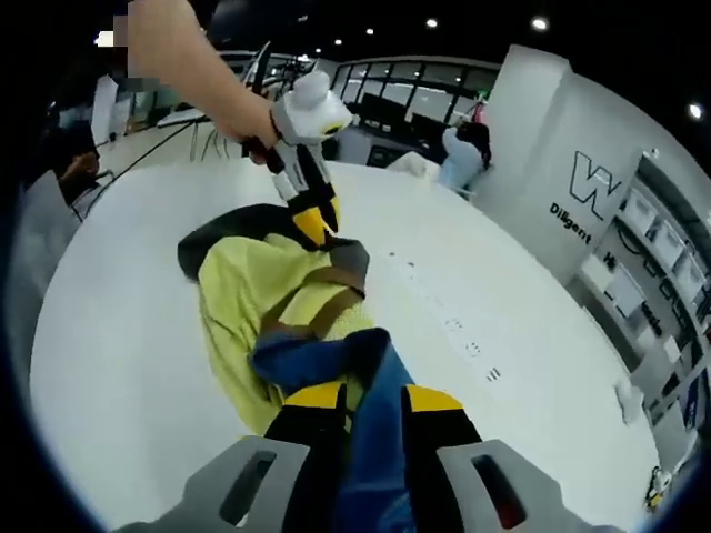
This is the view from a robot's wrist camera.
Which lies at the greater depth: point 400,195 or point 453,372?
=> point 400,195
Between point 258,207 and point 522,237, which is nearer the lens?
=> point 258,207
What distance separates point 433,400 from the camera (mm)? Roughly is fine. Digits only.
=> 87
Point 454,404 is how far from the camera (mm)? Roughly is fine. Digits only.
=> 82
How far back from the lens is point 360,160 (mm)? Roughly is fine. Digits only.
=> 2071
